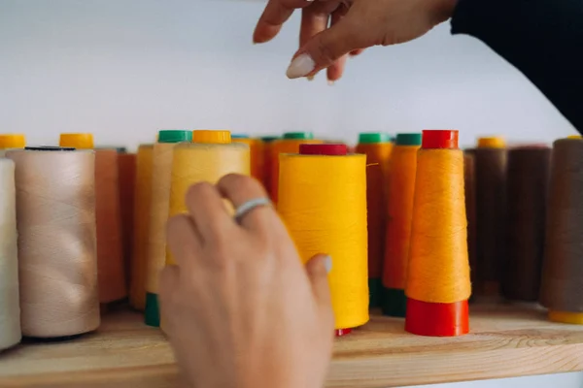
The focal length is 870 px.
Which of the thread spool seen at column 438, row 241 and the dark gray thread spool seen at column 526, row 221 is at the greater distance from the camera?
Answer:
the dark gray thread spool
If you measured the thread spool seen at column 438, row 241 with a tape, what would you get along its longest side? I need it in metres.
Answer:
0.142 m
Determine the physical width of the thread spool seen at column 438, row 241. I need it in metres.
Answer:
0.038 m
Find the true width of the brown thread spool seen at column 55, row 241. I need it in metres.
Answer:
0.050 m
